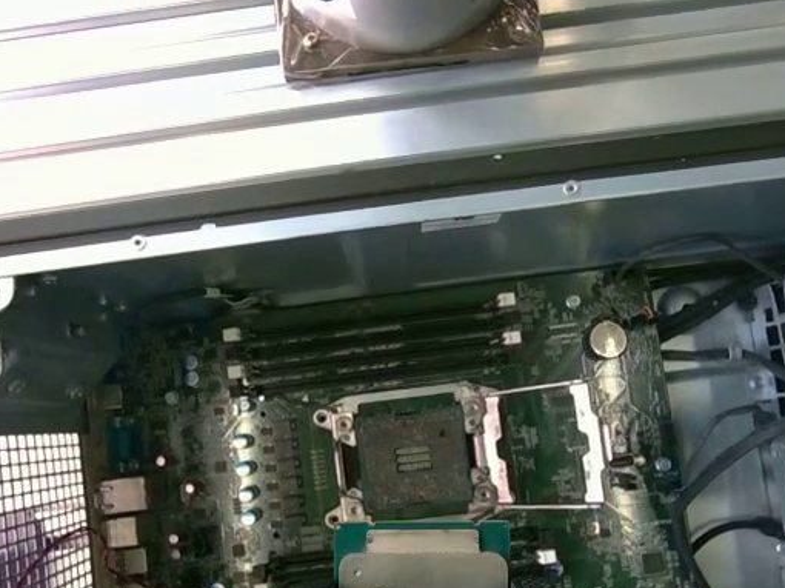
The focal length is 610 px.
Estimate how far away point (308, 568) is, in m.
0.326
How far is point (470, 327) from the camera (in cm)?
33.6
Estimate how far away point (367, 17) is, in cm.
34.3
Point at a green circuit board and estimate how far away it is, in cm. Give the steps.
Pixel: (225, 396)
Endpoints: (137, 517), (676, 462)
Size in pixels = √((676 − 137)² + (517 − 462)²) = 542 px
Actual size ≈ 28.8 cm
Depth = focal length × actual size ÷ size in pixels = 610 × 28.8 ÷ 542 = 32.4 cm
